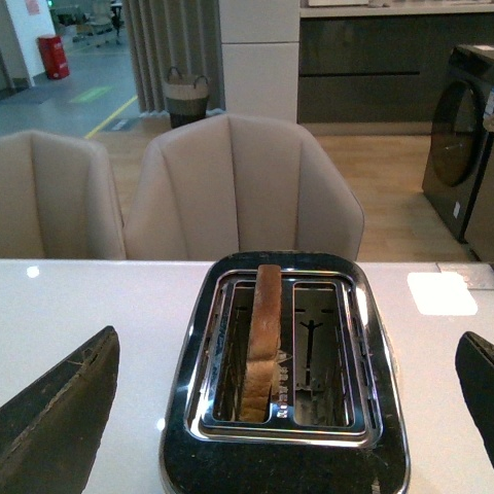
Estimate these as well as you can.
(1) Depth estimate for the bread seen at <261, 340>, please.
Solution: around 27.2 cm
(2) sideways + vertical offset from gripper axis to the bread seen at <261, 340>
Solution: left by 0.2 cm, then down by 11.8 cm
